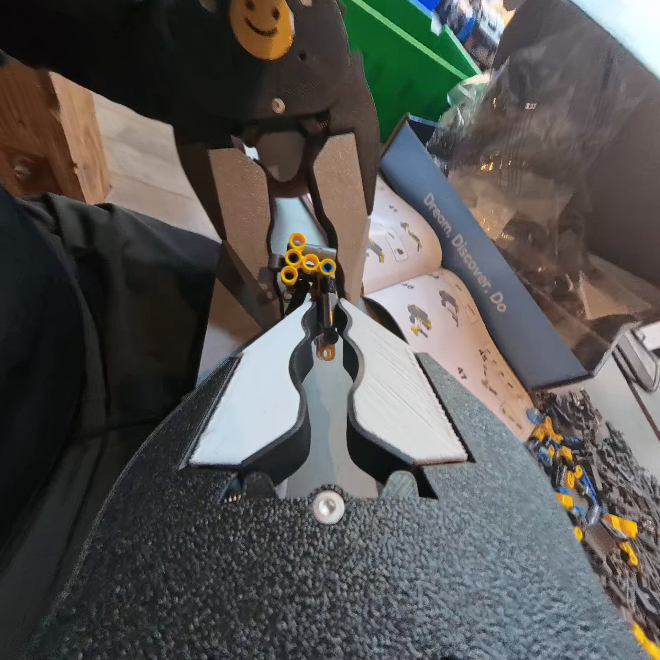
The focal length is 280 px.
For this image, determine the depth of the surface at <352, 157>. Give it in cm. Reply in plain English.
The z-distance from the camera to the surface at <352, 157> is 14.2 cm.
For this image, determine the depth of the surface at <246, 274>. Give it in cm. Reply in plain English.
The z-distance from the camera to the surface at <246, 274> is 14.8 cm.
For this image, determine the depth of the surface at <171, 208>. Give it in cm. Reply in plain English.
The z-distance from the camera to the surface at <171, 208> is 100.3 cm.
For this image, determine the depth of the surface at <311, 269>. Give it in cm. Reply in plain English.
The z-distance from the camera to the surface at <311, 269> is 12.4 cm.
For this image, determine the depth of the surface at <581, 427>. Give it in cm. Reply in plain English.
The z-distance from the camera to the surface at <581, 427> is 28.5 cm.
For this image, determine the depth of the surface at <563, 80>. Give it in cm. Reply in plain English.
The z-distance from the camera to the surface at <563, 80> is 24.6 cm.
